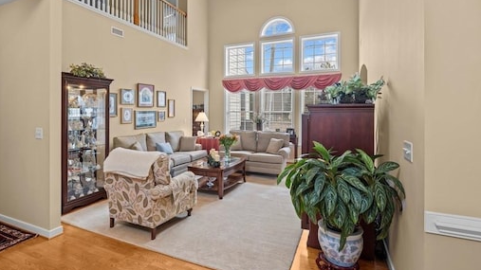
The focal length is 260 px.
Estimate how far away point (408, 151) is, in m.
1.939
